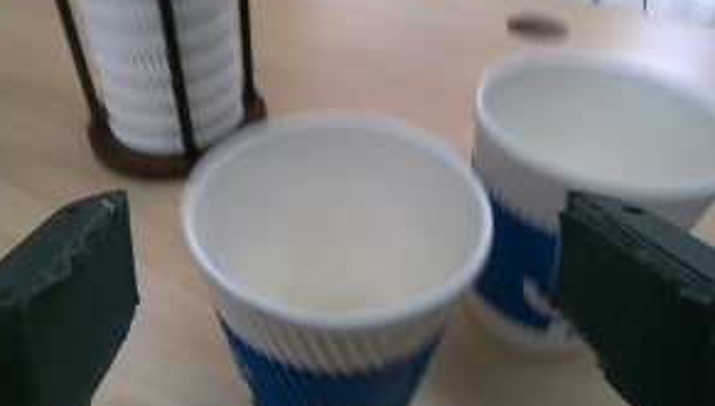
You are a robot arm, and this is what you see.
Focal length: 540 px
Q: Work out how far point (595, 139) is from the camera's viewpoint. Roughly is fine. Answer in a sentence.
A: From where the picture was taken, point (595, 139) is about 8 inches away.
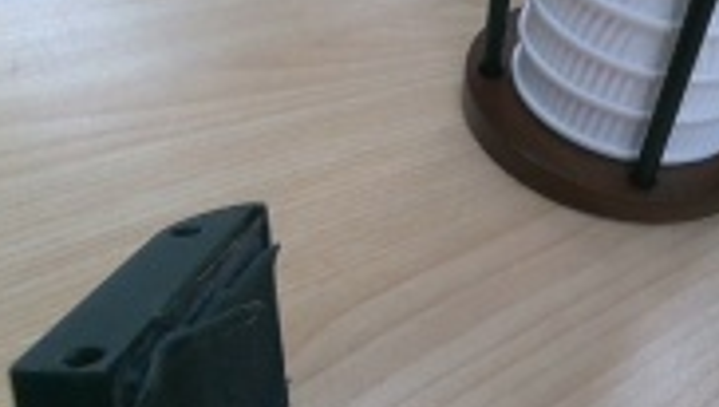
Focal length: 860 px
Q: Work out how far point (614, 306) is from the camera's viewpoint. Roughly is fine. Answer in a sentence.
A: From where the picture was taken, point (614, 306) is about 9 inches away.
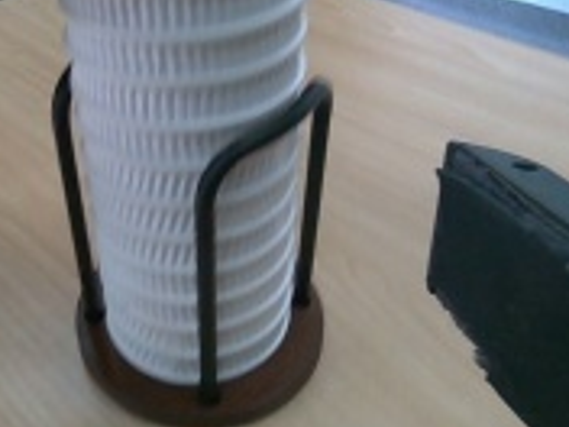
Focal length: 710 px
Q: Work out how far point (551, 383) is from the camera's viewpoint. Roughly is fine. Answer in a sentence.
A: From where the picture was taken, point (551, 383) is about 3 inches away.
